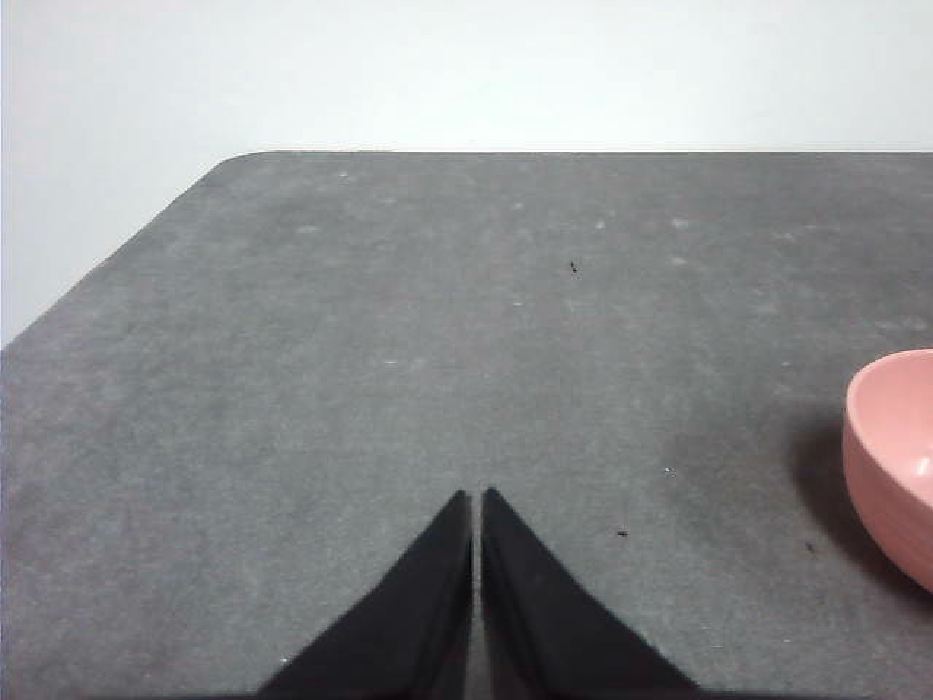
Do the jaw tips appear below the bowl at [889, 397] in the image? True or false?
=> true
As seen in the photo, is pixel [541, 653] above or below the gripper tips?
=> below
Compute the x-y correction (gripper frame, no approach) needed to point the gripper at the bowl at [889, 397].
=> right 16.8 centimetres, down 4.3 centimetres
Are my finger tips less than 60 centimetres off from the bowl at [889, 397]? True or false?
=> true
